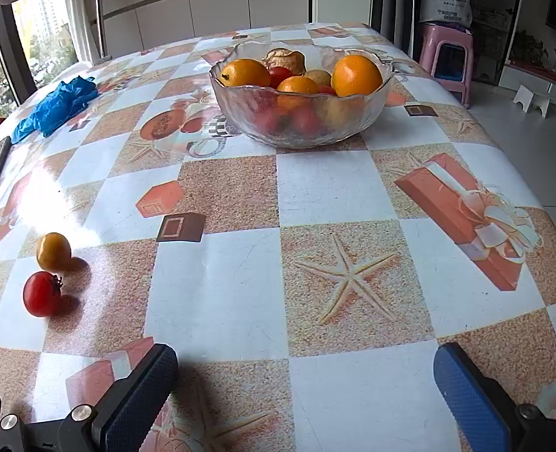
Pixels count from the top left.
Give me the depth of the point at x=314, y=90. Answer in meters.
~0.190 m
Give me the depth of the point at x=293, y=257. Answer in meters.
~0.141 m
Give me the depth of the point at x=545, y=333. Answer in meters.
~0.093 m
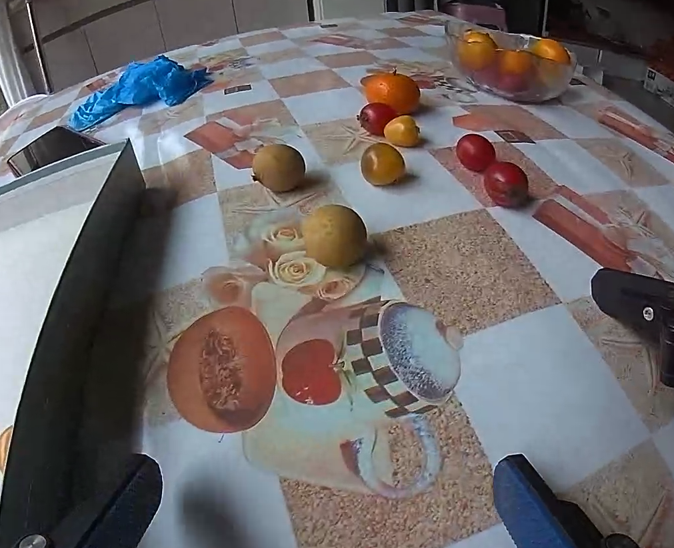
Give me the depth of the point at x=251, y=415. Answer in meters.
~0.128 m
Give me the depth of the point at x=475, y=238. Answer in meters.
~0.184 m
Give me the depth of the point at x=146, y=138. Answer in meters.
~0.301 m
